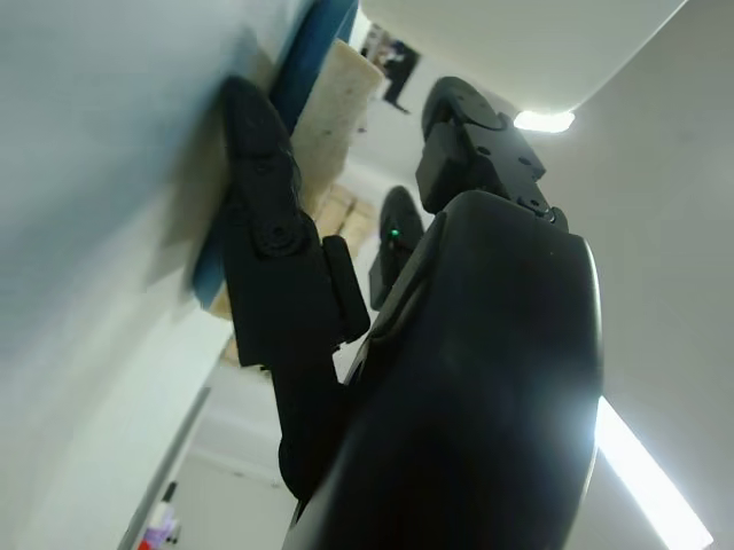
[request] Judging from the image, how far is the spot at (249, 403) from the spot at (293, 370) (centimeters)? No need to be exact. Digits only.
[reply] 402
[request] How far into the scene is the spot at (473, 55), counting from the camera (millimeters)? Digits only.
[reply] 209
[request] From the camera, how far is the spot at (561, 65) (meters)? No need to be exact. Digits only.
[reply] 0.20
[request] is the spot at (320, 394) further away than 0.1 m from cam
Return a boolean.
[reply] false
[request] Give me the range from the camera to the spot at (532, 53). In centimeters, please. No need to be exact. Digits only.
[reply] 20
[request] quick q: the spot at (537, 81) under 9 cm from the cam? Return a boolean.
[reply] false
